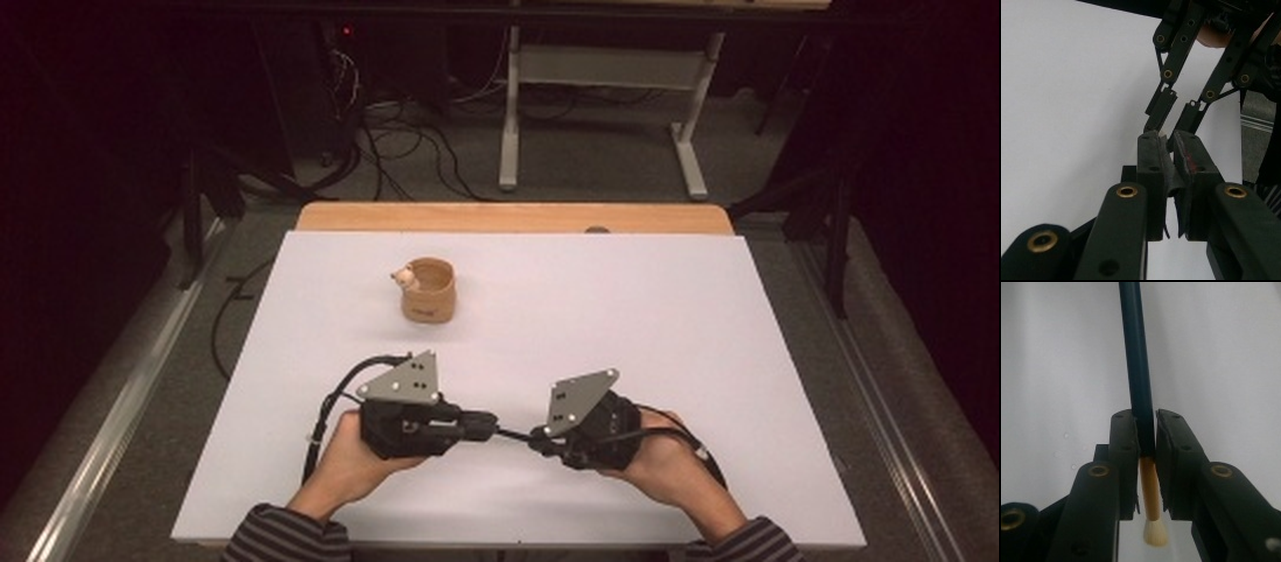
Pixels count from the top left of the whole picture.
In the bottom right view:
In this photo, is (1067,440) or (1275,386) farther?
(1275,386)

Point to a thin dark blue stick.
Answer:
(1136,352)

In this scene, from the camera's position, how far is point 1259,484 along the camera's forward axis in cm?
18.8

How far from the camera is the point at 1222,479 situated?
0.068 meters

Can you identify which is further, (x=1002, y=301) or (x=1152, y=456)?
(x=1002, y=301)

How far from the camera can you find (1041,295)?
20.5 cm

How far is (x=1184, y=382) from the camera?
0.204 m

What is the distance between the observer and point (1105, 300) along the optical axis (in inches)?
8.48

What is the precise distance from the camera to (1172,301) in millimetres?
228

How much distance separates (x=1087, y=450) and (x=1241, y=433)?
11.7 cm

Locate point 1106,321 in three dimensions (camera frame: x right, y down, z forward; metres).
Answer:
(-0.029, -0.084, 0.209)

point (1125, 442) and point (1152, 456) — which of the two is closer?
point (1125, 442)

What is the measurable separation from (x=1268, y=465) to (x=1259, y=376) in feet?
0.248

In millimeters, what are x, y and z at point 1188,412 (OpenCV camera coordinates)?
(36, -8, 196)

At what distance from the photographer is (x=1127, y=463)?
0.251ft

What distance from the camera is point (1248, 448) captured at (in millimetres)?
196

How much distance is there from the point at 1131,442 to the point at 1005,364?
149 mm

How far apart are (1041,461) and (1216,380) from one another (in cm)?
14.7
